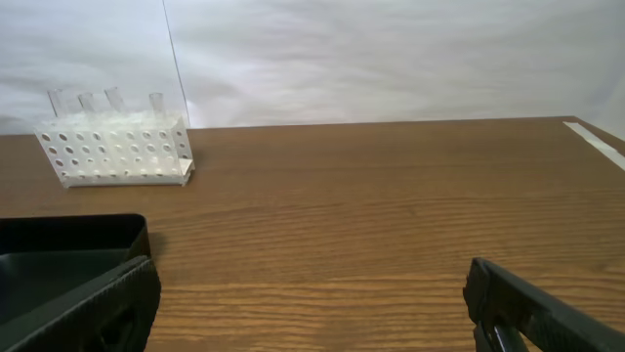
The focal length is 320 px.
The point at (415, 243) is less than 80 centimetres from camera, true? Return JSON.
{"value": true}
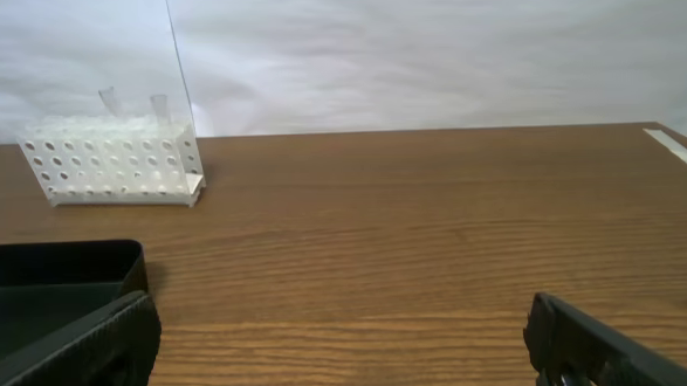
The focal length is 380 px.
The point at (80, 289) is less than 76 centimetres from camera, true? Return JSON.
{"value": true}
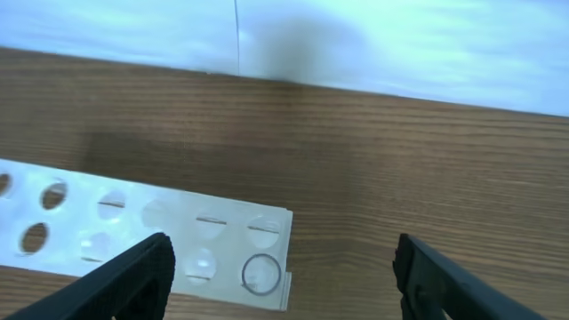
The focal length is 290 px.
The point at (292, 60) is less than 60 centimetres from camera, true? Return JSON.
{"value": true}
